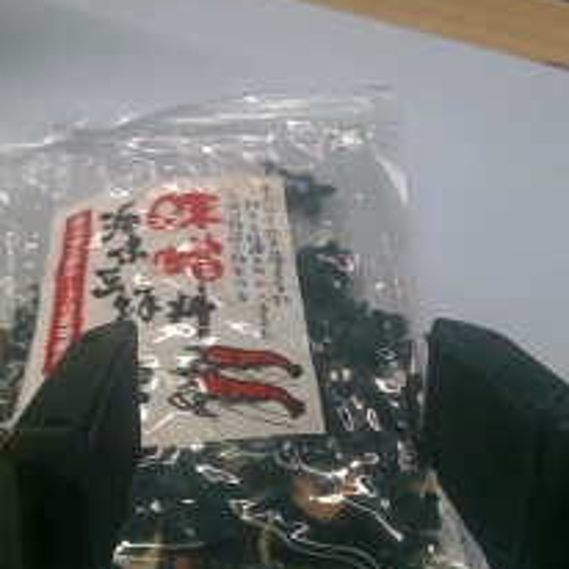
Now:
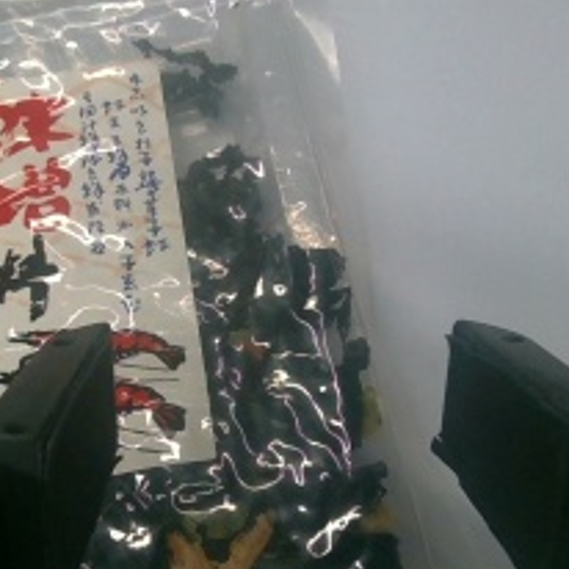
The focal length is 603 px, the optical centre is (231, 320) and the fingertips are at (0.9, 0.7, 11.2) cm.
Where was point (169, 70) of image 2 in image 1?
[286, 184]
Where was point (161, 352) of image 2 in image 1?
[287, 367]
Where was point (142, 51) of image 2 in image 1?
[265, 168]
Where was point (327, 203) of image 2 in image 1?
[398, 284]
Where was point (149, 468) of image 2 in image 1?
[283, 435]
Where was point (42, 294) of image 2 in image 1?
[206, 321]
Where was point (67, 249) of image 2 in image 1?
[222, 295]
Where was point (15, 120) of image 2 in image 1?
[182, 205]
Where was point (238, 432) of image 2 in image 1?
[339, 419]
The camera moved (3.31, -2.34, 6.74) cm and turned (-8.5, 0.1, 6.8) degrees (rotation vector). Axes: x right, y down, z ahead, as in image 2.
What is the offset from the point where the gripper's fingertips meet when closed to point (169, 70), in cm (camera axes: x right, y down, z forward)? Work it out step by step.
Match in image 1: (286, 184)
Lens distortion: small
Corrected for the turn = (286, 184) rotated by (8.5, -0.1, -6.8) degrees = (265, 80)
Shift in x = 265 − 169 = 96 px
Pixels from centre = 265 − 231 = 34 px
Depth = (focal length × move right − pixels from centre × move ahead) / shift = (603 × 3.31 − 34 × 6.74) / 96 = (1995.93 − 229.16) / 96 = 1766.77 / 96 = 18.4 cm
Right of the camera = (x − centre x) × depth / focal length = (169 − 231) × 18.4 / 603 = -1.9 cm
Down from the camera = (y − centre y) × depth / focal length = (70 − 320) × 18.4 / 603 = -7.6 cm
Offset = (right, down, depth) − fingertips = (-1.9, -7.6, 18.4) − (0.9, 0.7, 11.2) = (-2.8, -8.3, 7.2) cm
Between the fingers? no
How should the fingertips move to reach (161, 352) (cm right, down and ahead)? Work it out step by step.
Match in image 1: (287, 367)
Lens distortion: small
Corrected for the turn = (287, 367) rotated by (8.5, -0.1, -6.8) degrees = (286, 271)
Shift in x = 286 − 161 = 125 px
Pixels from centre = 286 − 231 = 55 px
Depth = (focal length × move right − pixels from centre × move ahead) / shift = (603 × 3.31 − 55 × 6.74) / 125 = (1995.93 − 370.7) / 125 = 1625.23 / 125 = 13.0 cm
Right of the camera = (x − centre x) × depth / focal length = (161 − 231) × 13.0 / 603 = -1.5 cm
Down from the camera = (y − centre y) × depth / focal length = (352 − 320) × 13.0 / 603 = 0.7 cm
Offset = (right, down, depth) − fingertips = (-1.5, 0.7, 13.0) − (0.9, 0.7, 11.2) = (-2.4, 0.0, 1.8) cm
Between the fingers? no
